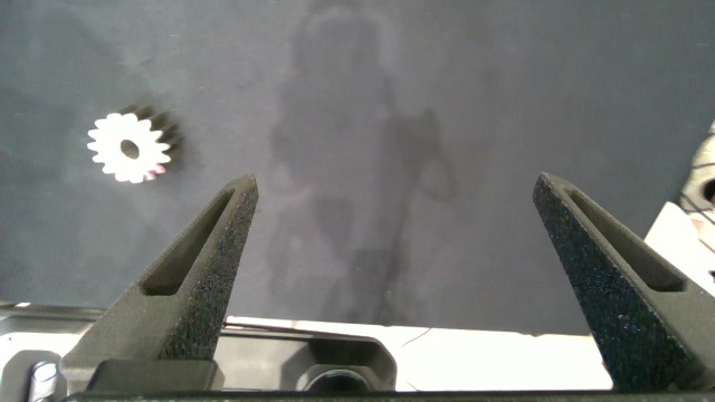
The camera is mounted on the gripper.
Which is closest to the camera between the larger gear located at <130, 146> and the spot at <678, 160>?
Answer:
larger gear located at <130, 146>
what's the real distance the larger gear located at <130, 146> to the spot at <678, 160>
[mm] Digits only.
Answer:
457
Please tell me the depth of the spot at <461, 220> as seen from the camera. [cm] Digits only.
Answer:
33.5
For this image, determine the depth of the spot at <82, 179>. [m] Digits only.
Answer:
0.286
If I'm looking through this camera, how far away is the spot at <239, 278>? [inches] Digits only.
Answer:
13.4
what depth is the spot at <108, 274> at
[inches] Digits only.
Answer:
12.8
